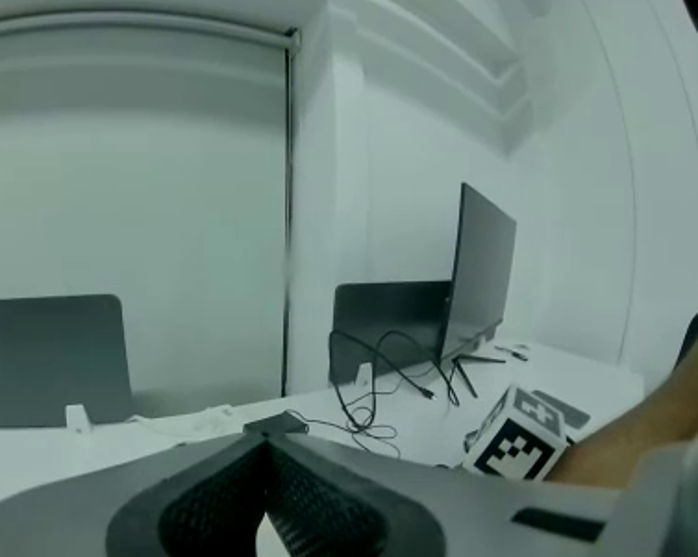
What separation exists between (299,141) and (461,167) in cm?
61.0

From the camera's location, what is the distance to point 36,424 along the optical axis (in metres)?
0.245

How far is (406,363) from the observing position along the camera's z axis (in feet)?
2.566

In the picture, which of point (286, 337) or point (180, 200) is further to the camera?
point (286, 337)

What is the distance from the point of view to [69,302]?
11.35 inches

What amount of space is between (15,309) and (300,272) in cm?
67.0

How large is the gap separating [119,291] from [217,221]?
32.2 centimetres

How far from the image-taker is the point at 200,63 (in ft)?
1.990

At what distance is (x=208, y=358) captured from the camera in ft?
2.280

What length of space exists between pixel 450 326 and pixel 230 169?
671 millimetres

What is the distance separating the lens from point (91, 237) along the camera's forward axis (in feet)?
1.585

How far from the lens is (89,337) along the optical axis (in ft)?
1.021

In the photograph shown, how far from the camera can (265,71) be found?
729 millimetres

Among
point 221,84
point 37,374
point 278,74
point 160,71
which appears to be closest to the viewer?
point 37,374

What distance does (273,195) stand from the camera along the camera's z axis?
2.556 feet

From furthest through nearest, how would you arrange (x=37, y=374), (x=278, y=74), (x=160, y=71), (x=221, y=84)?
(x=278, y=74) → (x=221, y=84) → (x=160, y=71) → (x=37, y=374)

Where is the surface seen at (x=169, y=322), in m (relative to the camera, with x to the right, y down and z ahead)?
(-0.465, 0.116, 0.621)

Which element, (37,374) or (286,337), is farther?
(286,337)

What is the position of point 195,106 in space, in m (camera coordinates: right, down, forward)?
(-0.385, -0.482, 0.614)

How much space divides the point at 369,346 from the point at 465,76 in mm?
1154

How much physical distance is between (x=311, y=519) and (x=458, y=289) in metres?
0.563

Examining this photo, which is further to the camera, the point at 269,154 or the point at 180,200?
the point at 269,154

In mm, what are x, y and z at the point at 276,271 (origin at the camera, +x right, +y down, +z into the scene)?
(-211, -24, 806)
